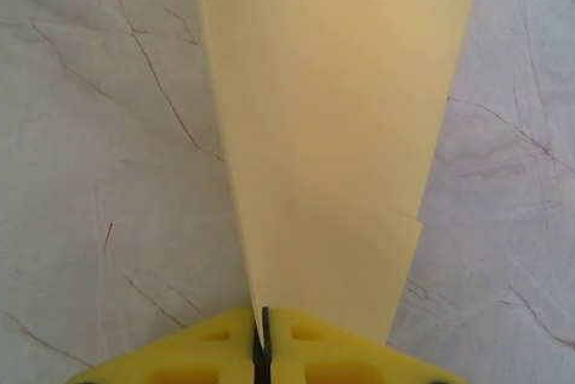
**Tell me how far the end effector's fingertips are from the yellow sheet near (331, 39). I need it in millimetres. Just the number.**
75

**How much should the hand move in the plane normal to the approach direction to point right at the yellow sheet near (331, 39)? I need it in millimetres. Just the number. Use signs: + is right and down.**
[18, -44]

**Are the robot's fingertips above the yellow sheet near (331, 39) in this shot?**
no

